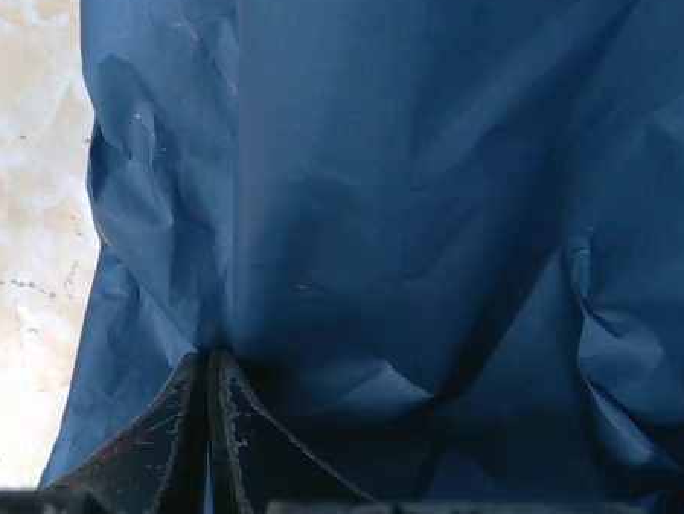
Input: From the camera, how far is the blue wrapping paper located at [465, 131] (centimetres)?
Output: Maybe 12.8 cm.
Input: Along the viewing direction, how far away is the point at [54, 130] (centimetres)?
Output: Somewhere near 14.8 cm.
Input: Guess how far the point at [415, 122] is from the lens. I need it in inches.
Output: Depth: 5.0 in.
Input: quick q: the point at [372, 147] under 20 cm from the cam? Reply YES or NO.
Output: YES.
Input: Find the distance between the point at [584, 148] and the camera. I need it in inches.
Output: That's 5.2 in.
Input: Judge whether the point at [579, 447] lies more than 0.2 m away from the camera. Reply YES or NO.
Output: NO.
